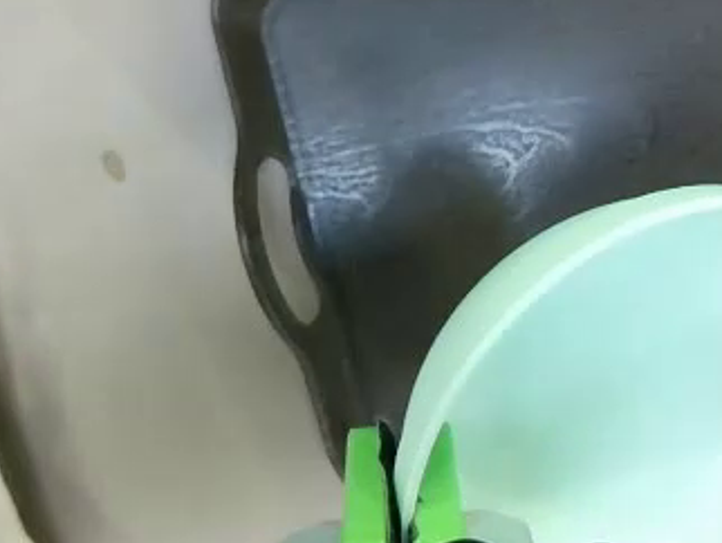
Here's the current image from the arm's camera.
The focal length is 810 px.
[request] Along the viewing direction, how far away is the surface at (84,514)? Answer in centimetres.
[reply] 42.2 cm
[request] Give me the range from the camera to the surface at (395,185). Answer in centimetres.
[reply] 40.4 cm
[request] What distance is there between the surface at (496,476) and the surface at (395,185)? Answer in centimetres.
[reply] 24.7 cm
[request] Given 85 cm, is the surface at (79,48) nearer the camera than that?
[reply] Yes
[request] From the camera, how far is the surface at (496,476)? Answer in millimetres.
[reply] 174 mm
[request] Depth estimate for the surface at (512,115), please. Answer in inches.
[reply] 15.9 in
